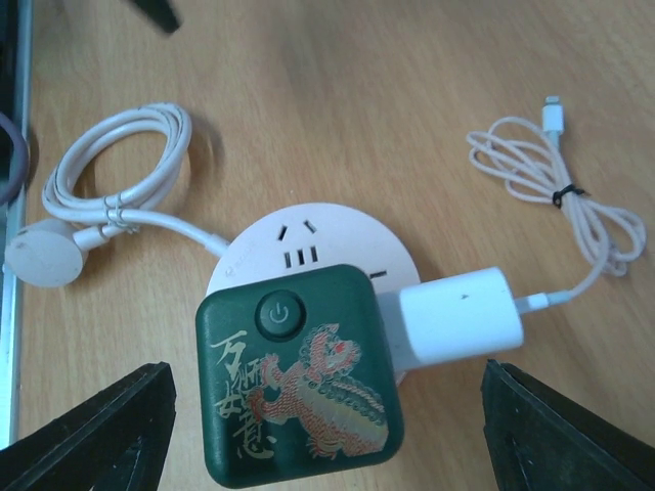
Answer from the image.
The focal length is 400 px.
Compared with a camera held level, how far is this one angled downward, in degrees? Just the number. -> 67
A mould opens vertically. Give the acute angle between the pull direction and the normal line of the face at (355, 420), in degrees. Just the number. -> 3
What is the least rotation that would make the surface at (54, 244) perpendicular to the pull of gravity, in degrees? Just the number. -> 37
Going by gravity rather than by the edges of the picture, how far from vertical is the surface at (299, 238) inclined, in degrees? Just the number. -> 89
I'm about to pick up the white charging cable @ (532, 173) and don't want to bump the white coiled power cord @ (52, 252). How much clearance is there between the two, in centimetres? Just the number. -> 13.1
